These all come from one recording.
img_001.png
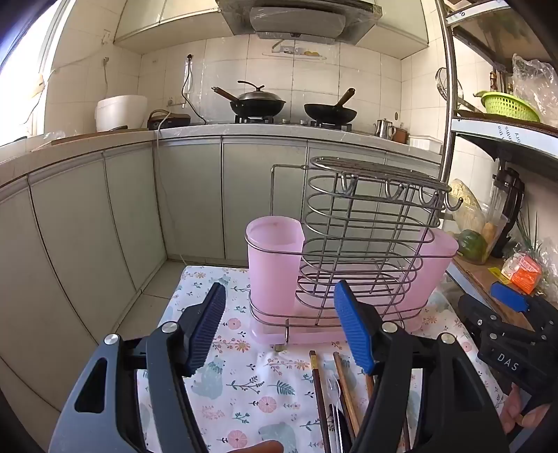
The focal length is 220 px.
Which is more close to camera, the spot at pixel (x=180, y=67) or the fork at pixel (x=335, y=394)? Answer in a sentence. The fork at pixel (x=335, y=394) sits closer.
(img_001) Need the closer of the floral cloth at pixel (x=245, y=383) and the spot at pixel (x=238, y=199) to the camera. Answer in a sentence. The nearer one is the floral cloth at pixel (x=245, y=383).
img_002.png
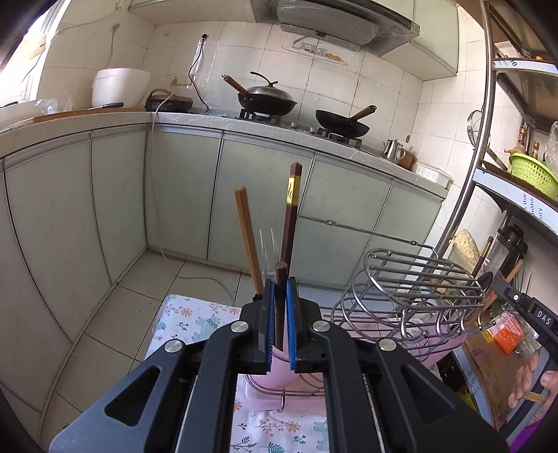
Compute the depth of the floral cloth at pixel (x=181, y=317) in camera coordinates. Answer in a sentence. The camera is 0.302 meters from the floral cloth at pixel (x=181, y=317).
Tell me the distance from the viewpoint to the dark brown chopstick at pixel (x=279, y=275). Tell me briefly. Around 0.122 meters.
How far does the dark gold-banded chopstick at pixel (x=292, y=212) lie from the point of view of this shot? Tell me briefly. 0.158 meters, roughly.
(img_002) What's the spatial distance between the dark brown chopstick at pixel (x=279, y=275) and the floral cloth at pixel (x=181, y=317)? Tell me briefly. Somewhere around 0.267 meters.
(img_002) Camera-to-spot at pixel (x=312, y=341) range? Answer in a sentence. I'd estimate 0.075 meters.
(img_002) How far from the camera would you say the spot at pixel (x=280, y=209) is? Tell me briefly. 0.962 meters, roughly.
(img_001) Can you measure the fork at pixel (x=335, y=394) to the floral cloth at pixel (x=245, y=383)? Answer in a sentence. I'd say 0.111 meters.
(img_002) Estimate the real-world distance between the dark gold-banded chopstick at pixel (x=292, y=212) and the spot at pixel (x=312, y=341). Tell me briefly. Looks like 0.101 meters.
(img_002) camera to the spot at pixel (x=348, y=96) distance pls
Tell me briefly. 1.183 meters, roughly.
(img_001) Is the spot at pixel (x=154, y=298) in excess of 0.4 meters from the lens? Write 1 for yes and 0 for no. 1
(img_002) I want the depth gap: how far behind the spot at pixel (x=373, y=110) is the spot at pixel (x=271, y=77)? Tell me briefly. Approximately 0.417 meters.
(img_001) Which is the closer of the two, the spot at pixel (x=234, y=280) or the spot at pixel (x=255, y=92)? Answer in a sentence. The spot at pixel (x=234, y=280) sits closer.
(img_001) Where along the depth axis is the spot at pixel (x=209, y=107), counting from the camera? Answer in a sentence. I'd estimate 1.300 meters.
